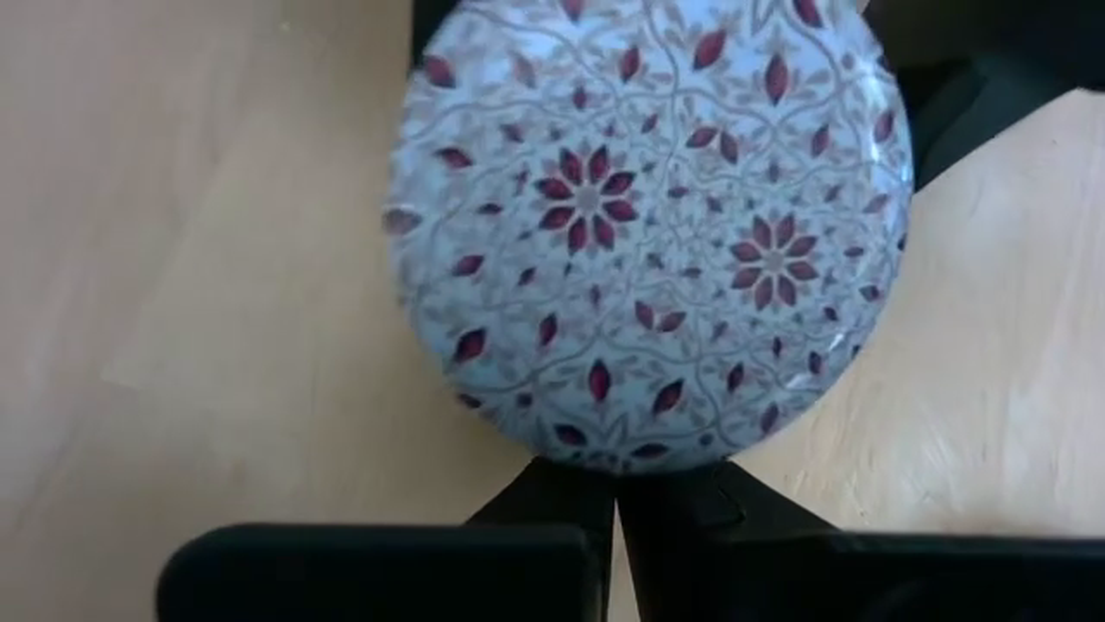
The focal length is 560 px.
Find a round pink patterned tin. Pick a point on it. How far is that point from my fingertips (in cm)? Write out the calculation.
Where the fingertips would meet: pixel (609, 414), depth ≈ 11.0 cm
Round pink patterned tin: pixel (653, 171), depth ≈ 6.8 cm
Ahead = object depth - fingertip depth = 6.8 - 11.0 = -4.2 cm
Right of the fingertips ≈ 0.1 cm
Down from the fingertips ≈ -3.7 cm
Total distance = √(ahead² + right² + down²) = √((-4.2)² + 0.1² + (-3.7)²) = 5.6 cm
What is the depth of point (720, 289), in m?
0.070
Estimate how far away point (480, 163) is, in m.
0.068
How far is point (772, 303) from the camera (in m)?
0.071
